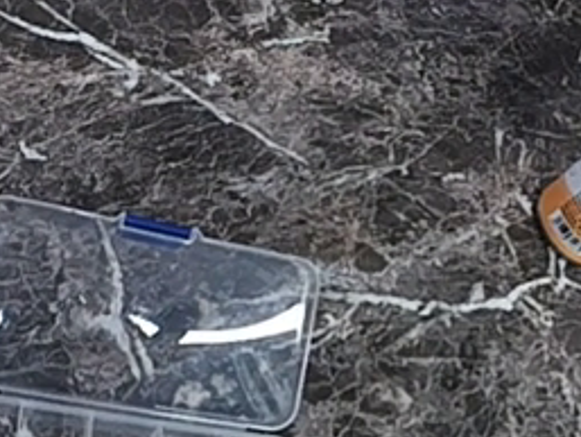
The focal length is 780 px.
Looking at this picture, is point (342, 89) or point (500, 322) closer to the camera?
point (500, 322)

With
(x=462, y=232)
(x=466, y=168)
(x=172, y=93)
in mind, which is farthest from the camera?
(x=466, y=168)

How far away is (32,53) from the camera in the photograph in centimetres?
34.8

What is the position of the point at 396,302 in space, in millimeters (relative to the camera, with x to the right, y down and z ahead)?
(49, 38, 352)

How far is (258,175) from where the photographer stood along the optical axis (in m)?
0.360

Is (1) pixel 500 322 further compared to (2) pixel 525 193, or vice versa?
(2) pixel 525 193

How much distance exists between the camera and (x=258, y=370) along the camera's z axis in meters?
0.310

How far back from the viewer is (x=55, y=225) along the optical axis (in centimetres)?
31.0

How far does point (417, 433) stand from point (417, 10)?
0.269 m

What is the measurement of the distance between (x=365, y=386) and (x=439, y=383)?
0.038 meters

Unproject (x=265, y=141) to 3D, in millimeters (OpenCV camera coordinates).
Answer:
(-12, -37, 372)

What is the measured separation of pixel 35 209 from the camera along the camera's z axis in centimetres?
30.9

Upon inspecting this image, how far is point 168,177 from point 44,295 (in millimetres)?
79

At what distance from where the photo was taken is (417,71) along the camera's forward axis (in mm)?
440

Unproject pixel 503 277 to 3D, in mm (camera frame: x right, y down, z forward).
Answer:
(108, 30, 385)

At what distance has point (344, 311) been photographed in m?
0.339

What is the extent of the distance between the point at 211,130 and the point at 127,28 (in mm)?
70

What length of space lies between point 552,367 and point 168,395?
0.193 m

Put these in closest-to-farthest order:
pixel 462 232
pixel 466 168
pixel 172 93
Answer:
pixel 172 93
pixel 462 232
pixel 466 168

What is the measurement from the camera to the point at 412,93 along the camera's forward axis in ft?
1.402

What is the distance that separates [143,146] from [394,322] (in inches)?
5.43

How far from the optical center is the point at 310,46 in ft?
1.369

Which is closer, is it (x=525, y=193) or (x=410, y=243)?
(x=410, y=243)
